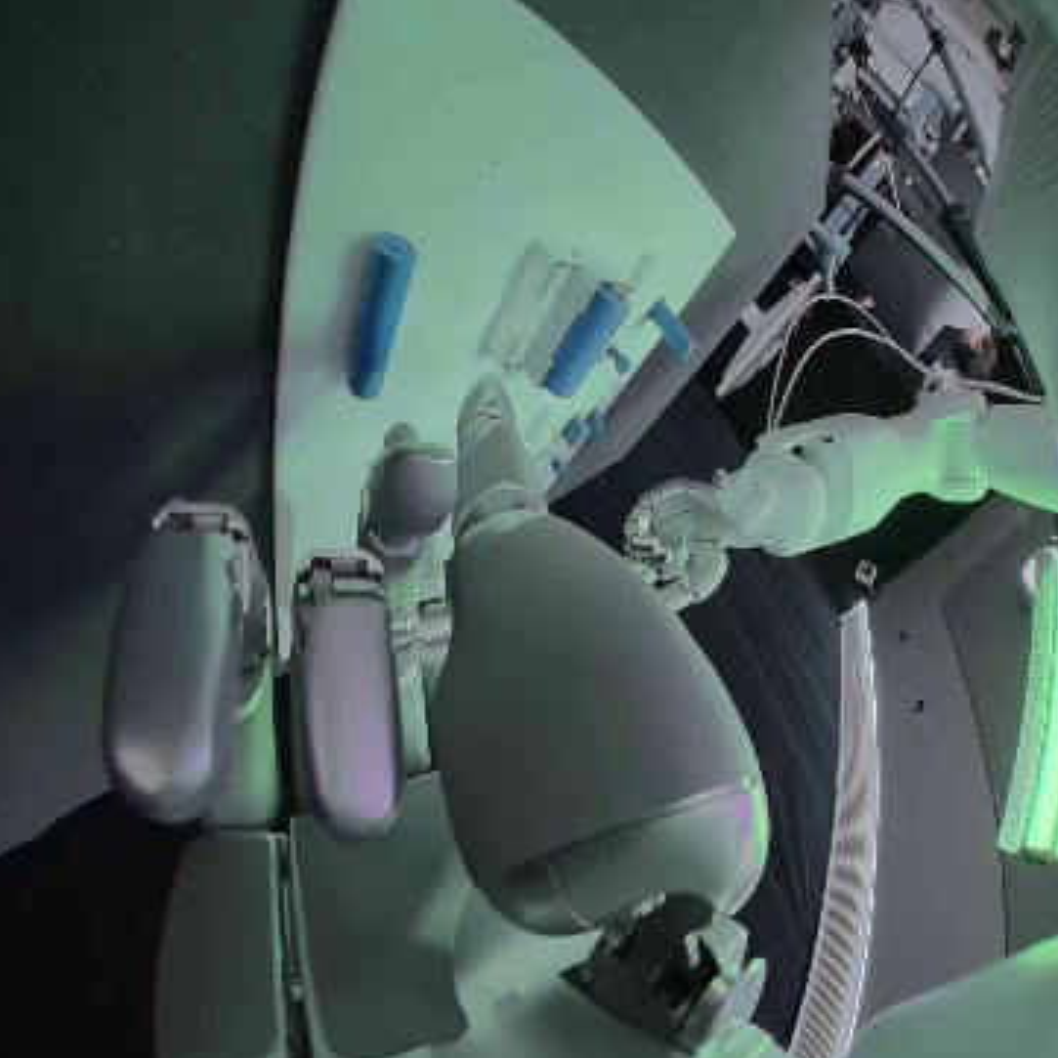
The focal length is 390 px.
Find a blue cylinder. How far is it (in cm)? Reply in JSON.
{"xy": [391, 259], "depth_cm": 10.3}
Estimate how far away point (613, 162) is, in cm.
14.2
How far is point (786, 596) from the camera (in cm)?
202.5
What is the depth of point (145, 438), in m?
0.099
